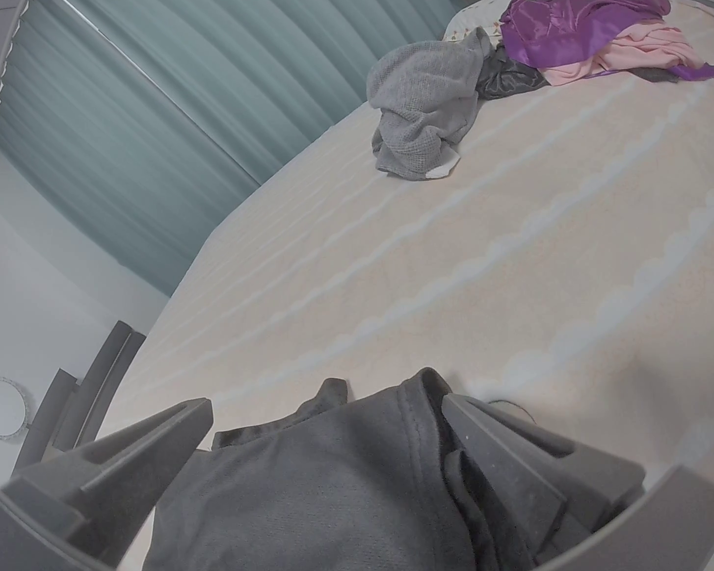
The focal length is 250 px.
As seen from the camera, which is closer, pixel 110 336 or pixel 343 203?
pixel 343 203

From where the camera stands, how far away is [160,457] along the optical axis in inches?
2.04

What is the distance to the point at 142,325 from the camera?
1.788 m

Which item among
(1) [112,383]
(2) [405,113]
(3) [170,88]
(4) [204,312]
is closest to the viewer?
(2) [405,113]

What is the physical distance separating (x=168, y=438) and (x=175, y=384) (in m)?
0.386

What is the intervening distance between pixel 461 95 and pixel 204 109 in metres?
1.493

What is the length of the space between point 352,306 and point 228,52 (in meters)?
1.546

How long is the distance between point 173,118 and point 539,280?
5.928 feet

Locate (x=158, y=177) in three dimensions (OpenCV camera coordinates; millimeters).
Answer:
(-1336, -740, 1328)

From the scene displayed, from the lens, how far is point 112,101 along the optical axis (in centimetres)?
89.5

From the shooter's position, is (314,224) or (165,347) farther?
(165,347)

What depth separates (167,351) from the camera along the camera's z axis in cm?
46.5

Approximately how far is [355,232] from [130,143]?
1893 mm

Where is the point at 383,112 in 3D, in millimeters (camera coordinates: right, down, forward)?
(40, -220, 288)

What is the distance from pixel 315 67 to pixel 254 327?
1394mm

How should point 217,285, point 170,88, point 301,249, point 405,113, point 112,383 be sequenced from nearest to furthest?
point 405,113, point 301,249, point 217,285, point 170,88, point 112,383

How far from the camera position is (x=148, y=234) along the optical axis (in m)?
1.631

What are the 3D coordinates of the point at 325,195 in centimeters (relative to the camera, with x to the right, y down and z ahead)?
(-5.3, -15.9, 43.2)

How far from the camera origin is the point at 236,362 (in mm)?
270

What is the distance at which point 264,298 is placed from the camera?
0.325 m

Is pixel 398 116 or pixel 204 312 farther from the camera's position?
pixel 204 312

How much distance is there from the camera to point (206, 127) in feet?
3.831

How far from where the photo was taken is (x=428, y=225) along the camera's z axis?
219mm
